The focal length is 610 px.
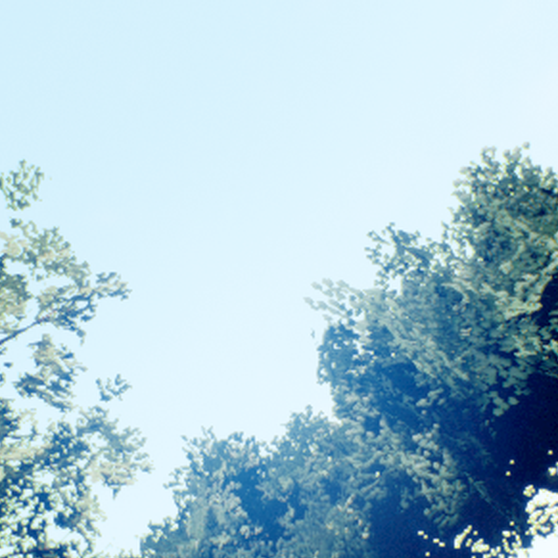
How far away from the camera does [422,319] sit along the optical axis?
842 inches

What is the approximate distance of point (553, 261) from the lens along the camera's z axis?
2100 cm

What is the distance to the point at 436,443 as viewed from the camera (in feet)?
88.1

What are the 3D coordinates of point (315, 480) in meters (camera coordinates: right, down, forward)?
(2.81, 15.92, 46.48)

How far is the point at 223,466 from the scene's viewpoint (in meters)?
45.7

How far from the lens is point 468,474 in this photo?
24.2 meters

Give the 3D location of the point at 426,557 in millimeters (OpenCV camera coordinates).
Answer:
(8722, 16627, 35155)

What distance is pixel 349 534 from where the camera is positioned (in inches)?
1326

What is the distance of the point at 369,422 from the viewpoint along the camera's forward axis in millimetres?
29026

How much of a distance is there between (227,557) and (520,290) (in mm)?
24450

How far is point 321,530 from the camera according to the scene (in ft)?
113

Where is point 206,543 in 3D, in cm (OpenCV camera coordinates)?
(-427, 1565, 3423)

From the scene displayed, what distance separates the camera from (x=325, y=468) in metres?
44.1

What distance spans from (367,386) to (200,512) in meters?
14.0
